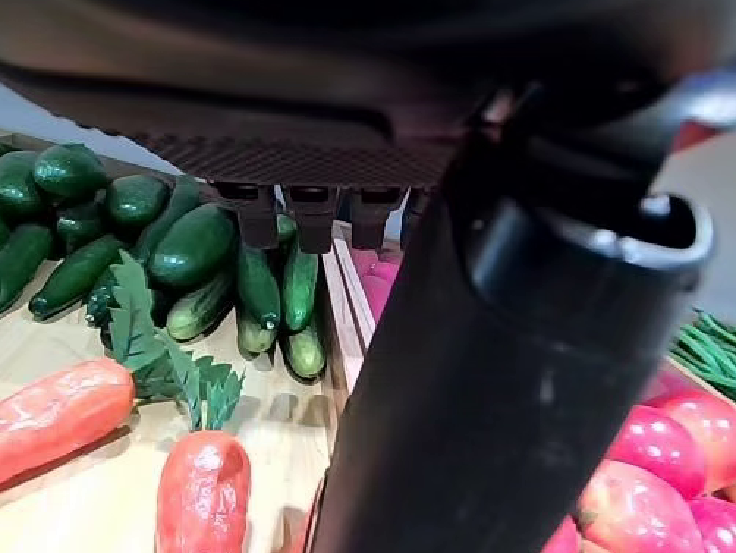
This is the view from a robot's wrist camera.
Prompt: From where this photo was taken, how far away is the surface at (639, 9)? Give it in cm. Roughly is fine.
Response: 4 cm

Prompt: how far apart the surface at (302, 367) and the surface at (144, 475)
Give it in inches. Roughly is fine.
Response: 5 in

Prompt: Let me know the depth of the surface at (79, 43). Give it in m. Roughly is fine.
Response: 0.05 m

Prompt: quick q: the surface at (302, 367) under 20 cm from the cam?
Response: no

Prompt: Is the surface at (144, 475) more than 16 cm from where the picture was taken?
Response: yes

